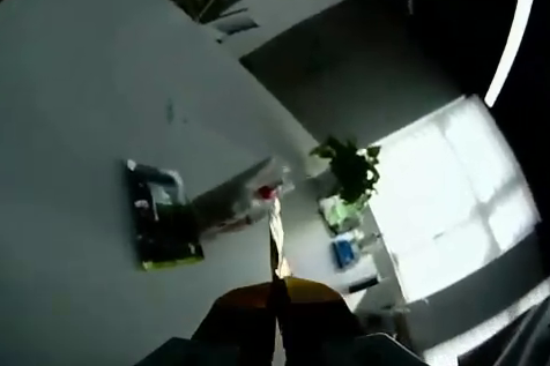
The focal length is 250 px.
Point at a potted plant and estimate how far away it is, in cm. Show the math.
Position in the image: (355, 164)
Edge pixels: (339, 195), (349, 140)
Span in pixels = √((349 - 339)² + (195 - 140)²) = 56 px
Real span ≈ 27.3 cm
Depth = focal length × real span / span in pixels = 250 × 27.3 / 56 = 121.9 cm
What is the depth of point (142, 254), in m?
0.266
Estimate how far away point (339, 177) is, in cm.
116.1
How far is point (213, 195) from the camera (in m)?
0.356
